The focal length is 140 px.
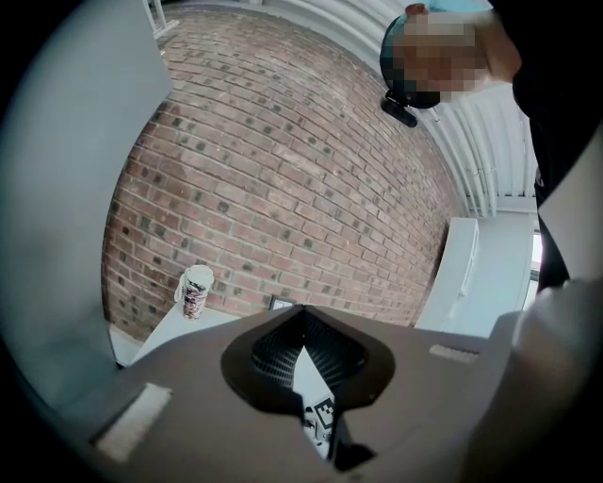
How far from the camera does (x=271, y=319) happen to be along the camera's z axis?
0.09 meters

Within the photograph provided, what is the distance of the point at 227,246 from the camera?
47.8cm

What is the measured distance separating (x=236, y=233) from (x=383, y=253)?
2.460ft

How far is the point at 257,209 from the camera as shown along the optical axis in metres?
0.50

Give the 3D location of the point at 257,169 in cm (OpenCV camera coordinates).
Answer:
(-16.3, -25.0, 47.6)

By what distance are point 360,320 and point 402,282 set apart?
3.462 feet

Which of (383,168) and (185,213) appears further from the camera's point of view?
(383,168)

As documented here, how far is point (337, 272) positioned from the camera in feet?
2.13

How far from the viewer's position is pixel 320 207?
57.8 cm

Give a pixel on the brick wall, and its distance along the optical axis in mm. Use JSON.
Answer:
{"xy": [283, 170], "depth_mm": 507}

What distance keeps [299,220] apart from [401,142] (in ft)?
2.85

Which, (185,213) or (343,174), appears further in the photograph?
(343,174)

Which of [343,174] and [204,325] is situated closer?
[204,325]

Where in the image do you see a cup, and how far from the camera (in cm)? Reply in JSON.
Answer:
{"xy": [195, 291], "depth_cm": 35.3}

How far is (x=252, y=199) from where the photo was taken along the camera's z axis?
0.49 m

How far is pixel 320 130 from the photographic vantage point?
0.53 meters

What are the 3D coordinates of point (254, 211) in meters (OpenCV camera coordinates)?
(-0.172, -0.096, 0.495)

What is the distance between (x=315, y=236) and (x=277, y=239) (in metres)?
0.16

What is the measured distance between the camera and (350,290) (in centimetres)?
69.4
